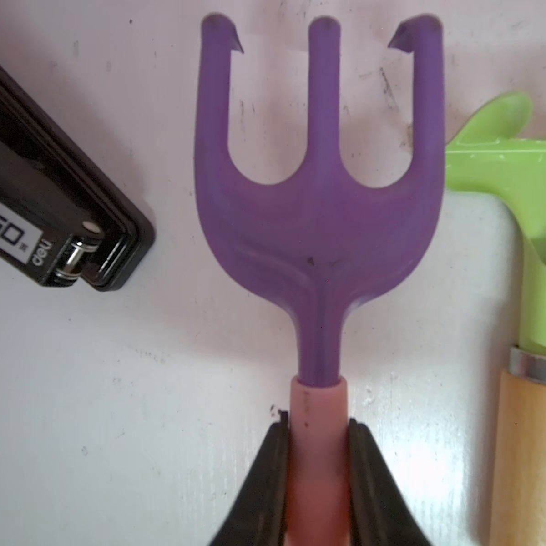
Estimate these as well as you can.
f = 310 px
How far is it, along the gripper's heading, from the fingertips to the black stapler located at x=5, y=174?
Roughly 0.042m.
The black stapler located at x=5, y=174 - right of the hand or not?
No.
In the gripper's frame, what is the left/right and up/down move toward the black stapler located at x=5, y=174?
0.104m to the left and 0.068m up.
